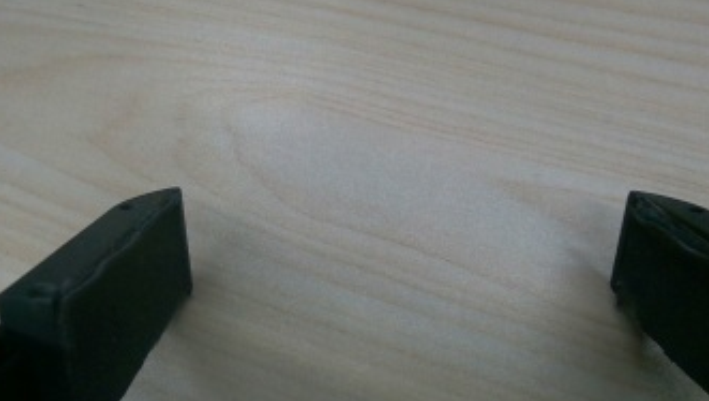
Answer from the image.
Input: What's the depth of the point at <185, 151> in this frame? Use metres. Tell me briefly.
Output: Relative to the camera, the point at <185, 151> sits at a depth of 0.115 metres.
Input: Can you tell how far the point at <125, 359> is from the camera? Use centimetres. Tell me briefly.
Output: The distance from the camera to the point at <125, 359> is 6.6 centimetres.
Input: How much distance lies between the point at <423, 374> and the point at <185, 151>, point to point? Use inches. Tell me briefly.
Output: From the point at <423, 374> to the point at <185, 151> it is 3.0 inches.
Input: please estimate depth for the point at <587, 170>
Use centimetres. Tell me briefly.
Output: In this image, the depth of the point at <587, 170> is roughly 11.1 centimetres.
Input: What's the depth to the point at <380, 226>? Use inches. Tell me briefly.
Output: The point at <380, 226> lies at roughly 4.2 inches from the camera.
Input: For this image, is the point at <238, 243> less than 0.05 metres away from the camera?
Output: no
